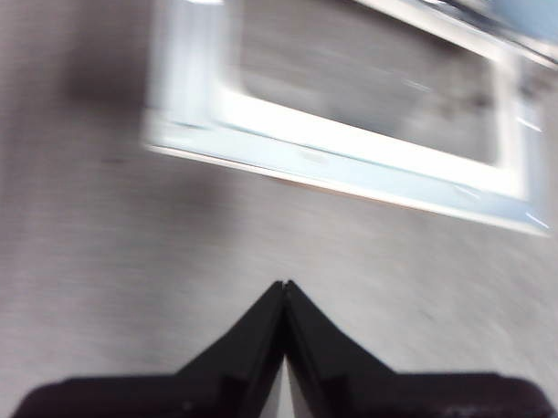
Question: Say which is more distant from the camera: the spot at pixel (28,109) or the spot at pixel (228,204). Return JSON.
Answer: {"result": "spot at pixel (228,204)"}

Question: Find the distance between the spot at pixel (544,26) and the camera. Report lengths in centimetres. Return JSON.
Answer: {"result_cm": 32.5}

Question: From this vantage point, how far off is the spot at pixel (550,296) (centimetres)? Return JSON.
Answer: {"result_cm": 37.5}

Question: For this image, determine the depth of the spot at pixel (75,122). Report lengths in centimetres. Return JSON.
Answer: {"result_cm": 22.2}

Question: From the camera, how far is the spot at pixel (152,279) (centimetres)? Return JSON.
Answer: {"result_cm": 22.7}

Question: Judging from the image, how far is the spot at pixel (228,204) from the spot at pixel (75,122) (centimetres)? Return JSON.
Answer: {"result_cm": 9.3}

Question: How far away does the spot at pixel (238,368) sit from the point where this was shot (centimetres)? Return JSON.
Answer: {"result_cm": 8.1}

